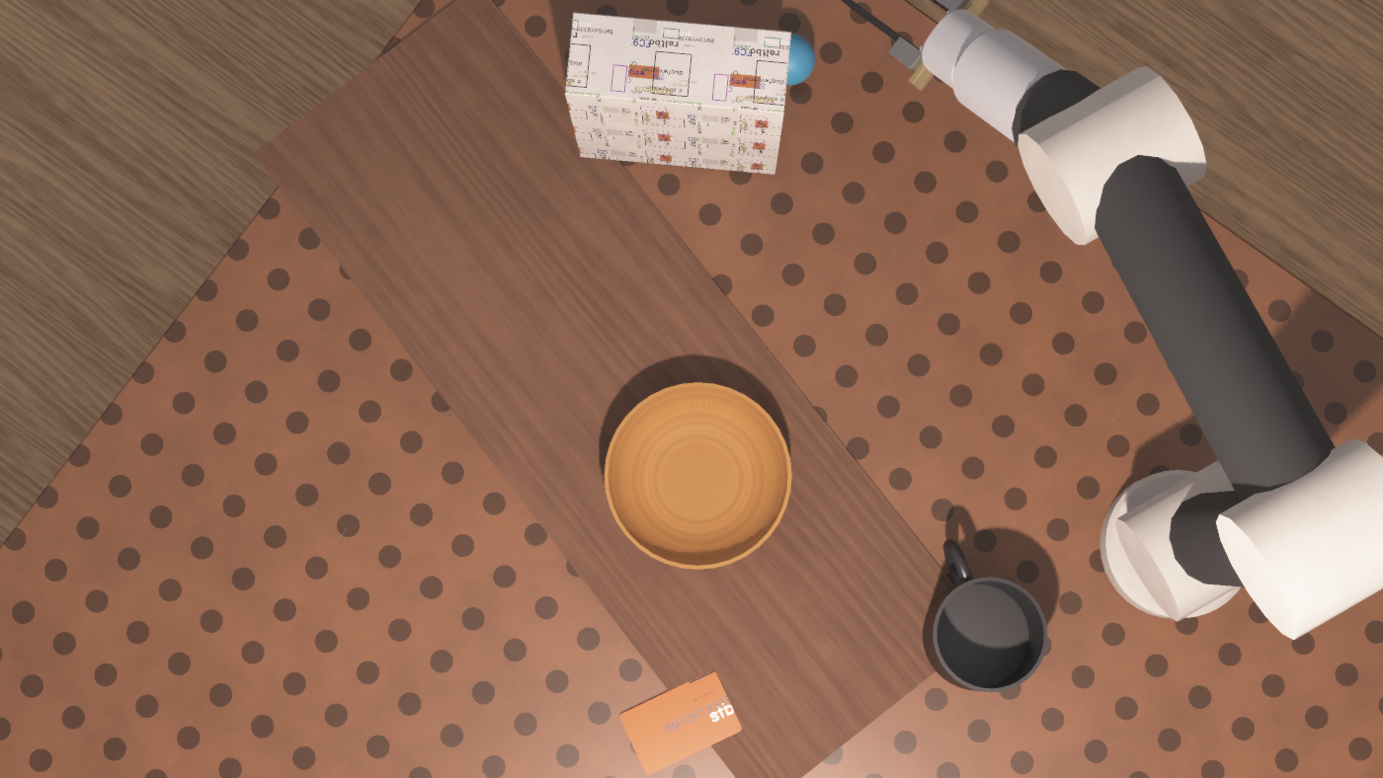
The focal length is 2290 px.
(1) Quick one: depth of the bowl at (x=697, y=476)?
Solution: 1.88 m
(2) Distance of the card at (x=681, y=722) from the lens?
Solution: 1.86 m
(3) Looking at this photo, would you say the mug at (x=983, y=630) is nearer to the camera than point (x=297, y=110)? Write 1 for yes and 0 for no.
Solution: 1
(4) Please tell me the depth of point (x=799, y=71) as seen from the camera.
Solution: 1.89 m
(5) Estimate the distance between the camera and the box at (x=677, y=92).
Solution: 1.70 m
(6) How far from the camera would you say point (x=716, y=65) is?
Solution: 1.70 m
